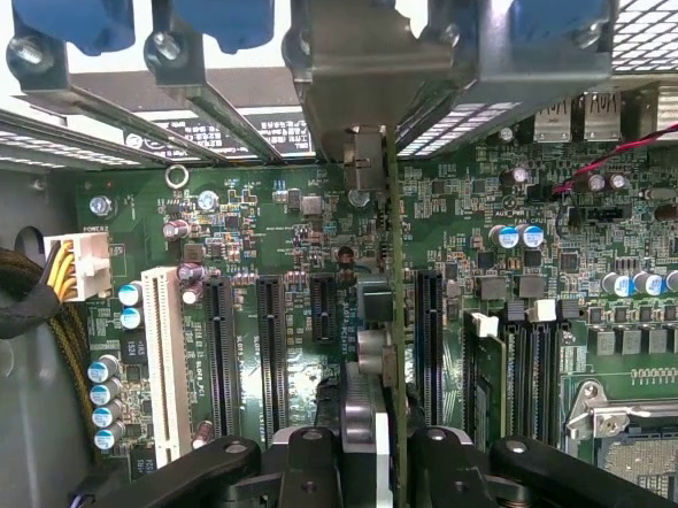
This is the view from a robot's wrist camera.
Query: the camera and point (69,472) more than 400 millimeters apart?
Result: nope
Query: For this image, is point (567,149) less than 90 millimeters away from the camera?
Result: nope
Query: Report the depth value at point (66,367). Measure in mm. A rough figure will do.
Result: about 176 millimeters
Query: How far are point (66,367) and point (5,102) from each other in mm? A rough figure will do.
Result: about 130 millimeters
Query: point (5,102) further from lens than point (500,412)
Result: nope
